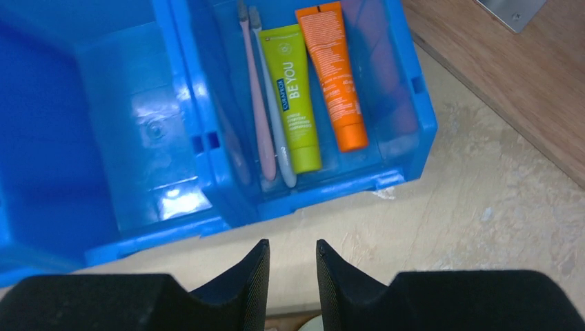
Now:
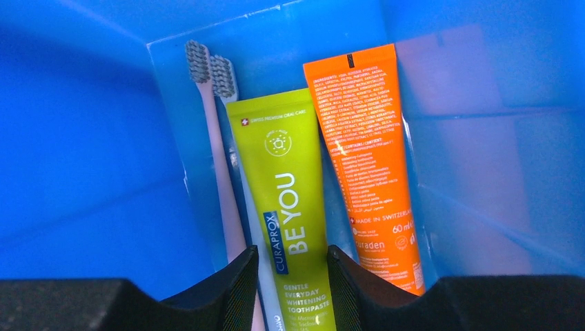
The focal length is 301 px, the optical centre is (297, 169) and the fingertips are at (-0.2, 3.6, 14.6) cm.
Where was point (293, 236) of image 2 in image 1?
[291, 89]
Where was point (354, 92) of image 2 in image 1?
[321, 22]
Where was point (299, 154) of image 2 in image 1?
[295, 54]
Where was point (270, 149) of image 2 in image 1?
[280, 52]
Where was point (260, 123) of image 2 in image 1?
[275, 39]
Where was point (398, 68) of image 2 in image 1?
[342, 12]
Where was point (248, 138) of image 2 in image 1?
[268, 46]
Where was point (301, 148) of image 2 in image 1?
[296, 51]
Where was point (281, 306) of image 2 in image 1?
[284, 129]
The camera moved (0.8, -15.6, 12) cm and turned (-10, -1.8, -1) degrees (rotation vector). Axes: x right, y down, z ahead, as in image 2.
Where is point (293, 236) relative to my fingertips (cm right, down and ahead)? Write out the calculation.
Match in image 1: (291, 89)
Lens distortion: small
Corrected for the turn = (291, 89) rotated by (10, 1.8, 1) degrees = (302, 29)
Disparity in y = 29 - 236 = -207 px
Pixels from centre = 29 - 169 = -140 px
Depth = (focal length * move down - pixels from centre * move ahead) / disparity = (301 * (-15.6) - (-140) * 12) / (-207) = (-4695.6 - (-1680)) / (-207) = -3015.6 / (-207) = 14.6 cm
Right of the camera = (x - centre x) * depth / focal length = (293 - 297) * 14.6 / 301 = -0.2 cm
Down from the camera = (y - centre y) * depth / focal length = (236 - 169) * 14.6 / 301 = 3.2 cm
Offset = (right, down, depth) - fingertips = (-0.2, 3.2, 14.6) - (-0.2, 3.6, 14.6) = (0.0, -0.4, 0.0) cm
Between the fingers? yes
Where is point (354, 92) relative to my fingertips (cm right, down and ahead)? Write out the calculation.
Match in image 1: (321, 22)
Lens distortion: small
Corrected for the turn = (321, 22) rotated by (10, 1.8, 1) degrees = (337, -50)
Disparity in y = -50 - 92 = -142 px
Pixels from centre = -50 - 169 = -219 px
Depth = (focal length * move down - pixels from centre * move ahead) / disparity = (301 * (-15.6) - (-219) * 12) / (-142) = (-4695.6 - (-2628)) / (-142) = -2067.6 / (-142) = 14.6 cm
Right of the camera = (x - centre x) * depth / focal length = (354 - 297) * 14.6 / 301 = 2.8 cm
Down from the camera = (y - centre y) * depth / focal length = (92 - 169) * 14.6 / 301 = -3.7 cm
Offset = (right, down, depth) - fingertips = (2.8, -3.7, 14.6) - (-0.2, 3.6, 14.6) = (3.0, -7.3, 0.0) cm
Between the fingers? no
